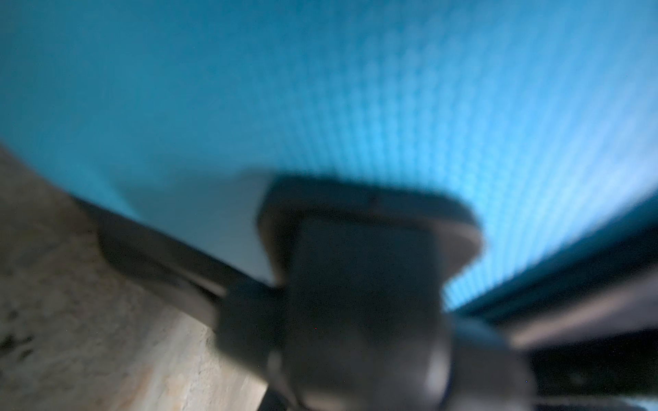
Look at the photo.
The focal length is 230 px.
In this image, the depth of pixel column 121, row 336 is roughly 7.3 centimeters.
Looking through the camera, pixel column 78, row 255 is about 5.6 centimeters away.
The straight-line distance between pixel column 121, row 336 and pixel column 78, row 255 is 3.2 centimeters.
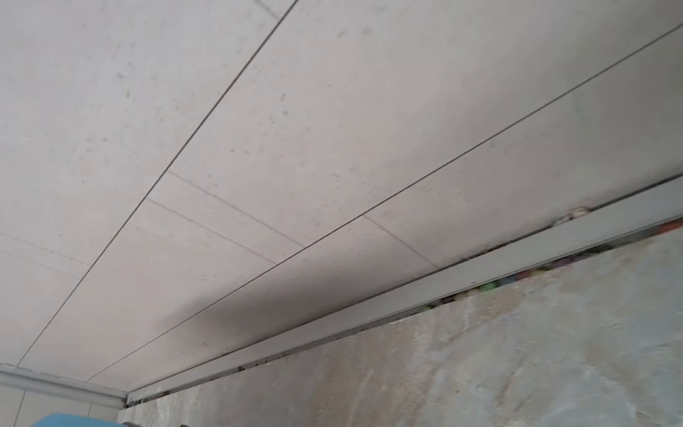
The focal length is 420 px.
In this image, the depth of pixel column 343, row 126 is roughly 24.4 centimeters.
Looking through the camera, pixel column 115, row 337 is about 51.5 centimeters away.
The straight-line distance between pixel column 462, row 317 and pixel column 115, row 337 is 45.7 centimeters.
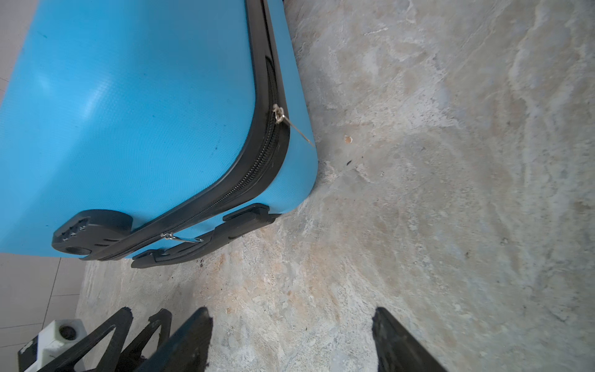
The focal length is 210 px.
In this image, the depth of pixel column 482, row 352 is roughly 13.8 centimeters.
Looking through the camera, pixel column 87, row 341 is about 24.2 centimeters away.
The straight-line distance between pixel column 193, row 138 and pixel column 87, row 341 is 28.9 centimeters.
